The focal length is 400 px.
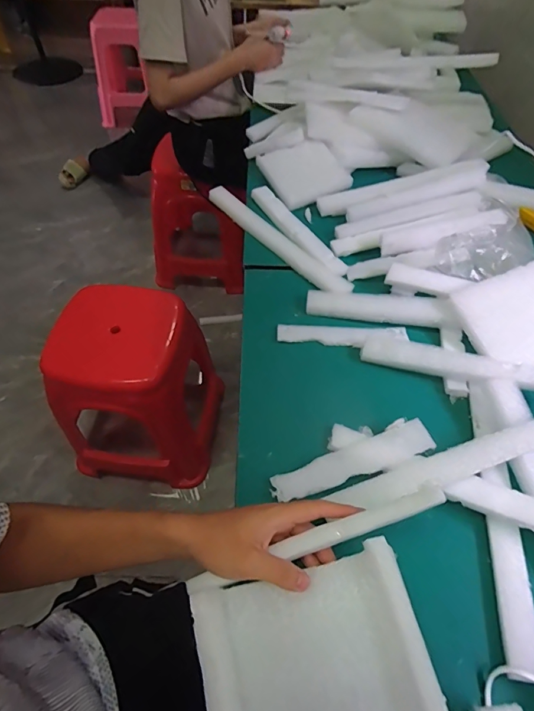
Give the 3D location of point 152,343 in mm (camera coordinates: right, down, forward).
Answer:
(-261, -27, 906)

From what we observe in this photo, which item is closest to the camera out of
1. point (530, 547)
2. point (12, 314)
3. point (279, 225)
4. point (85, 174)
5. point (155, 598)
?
point (530, 547)

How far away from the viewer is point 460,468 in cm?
39.3

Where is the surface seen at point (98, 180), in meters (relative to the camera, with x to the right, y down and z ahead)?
(-0.890, -0.926, 2.117)

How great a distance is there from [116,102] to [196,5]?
177.6cm

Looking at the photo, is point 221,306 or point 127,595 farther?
point 221,306

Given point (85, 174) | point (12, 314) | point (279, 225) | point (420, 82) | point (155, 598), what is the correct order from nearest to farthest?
point (155, 598) → point (279, 225) → point (420, 82) → point (12, 314) → point (85, 174)

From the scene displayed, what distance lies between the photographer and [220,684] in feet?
0.987

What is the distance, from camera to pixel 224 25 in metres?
1.021

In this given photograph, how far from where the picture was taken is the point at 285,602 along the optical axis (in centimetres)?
33.9

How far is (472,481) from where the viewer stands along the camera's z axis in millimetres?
411

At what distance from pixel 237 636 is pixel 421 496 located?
19.0 cm

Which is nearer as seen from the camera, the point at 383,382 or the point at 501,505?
the point at 501,505

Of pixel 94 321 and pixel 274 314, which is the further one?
pixel 94 321

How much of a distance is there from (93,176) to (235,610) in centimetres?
231.1

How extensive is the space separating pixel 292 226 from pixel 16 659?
2.182 feet

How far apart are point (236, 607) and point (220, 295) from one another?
1.397 m

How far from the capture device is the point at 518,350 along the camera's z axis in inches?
19.89

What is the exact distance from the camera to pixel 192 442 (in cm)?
110.6

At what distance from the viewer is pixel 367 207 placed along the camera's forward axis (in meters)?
0.674

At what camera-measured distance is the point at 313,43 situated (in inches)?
40.00

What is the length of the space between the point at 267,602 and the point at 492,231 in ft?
1.653

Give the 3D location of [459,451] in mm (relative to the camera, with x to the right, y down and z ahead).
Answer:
(194, 97, 400)
